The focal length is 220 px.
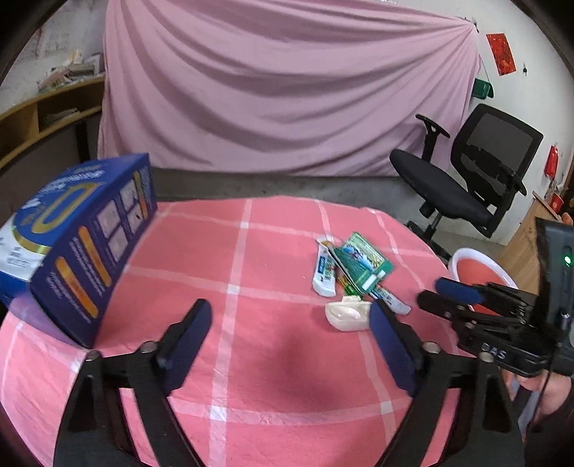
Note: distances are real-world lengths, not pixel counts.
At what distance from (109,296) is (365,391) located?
0.654ft

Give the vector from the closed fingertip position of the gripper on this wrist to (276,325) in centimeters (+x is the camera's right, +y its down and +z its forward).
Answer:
(-0.8, 2.5, 2.1)

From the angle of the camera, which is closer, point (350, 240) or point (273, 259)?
point (273, 259)

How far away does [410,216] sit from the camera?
4.317ft

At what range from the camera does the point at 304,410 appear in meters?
0.102

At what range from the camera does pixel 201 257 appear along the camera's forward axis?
189mm

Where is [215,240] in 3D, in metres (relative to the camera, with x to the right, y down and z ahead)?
(-0.073, -0.002, 0.213)

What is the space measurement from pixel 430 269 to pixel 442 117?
106.6cm

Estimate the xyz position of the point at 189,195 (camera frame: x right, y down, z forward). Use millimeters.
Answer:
(-526, -254, 1079)

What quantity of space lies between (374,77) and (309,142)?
44.8cm

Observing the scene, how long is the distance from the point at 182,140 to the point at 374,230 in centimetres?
86.9

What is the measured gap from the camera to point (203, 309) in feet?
0.322

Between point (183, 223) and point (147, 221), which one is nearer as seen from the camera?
point (147, 221)

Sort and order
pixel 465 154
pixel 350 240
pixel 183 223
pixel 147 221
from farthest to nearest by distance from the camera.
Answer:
pixel 465 154 → pixel 350 240 → pixel 183 223 → pixel 147 221

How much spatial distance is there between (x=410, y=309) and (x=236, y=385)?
176 mm

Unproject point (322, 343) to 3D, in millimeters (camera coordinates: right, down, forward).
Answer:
(25, 72, 145)

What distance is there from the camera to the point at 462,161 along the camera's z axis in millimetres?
785

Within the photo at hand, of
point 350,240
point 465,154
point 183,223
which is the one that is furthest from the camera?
point 465,154

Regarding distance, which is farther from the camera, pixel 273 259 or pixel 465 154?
pixel 465 154

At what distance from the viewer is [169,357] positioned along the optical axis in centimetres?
6.3

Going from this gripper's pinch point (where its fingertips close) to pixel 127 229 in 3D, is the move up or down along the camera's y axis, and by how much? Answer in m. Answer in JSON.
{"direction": "up", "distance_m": 0.046}

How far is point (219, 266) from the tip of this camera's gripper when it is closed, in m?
0.083

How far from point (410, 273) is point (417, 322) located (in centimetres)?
8.0

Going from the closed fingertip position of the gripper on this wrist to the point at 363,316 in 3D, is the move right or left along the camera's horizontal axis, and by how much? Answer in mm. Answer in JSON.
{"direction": "right", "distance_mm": 58}

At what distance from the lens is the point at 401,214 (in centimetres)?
130.1

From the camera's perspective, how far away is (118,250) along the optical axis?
0.140 metres

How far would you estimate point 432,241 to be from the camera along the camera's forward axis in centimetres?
91.8
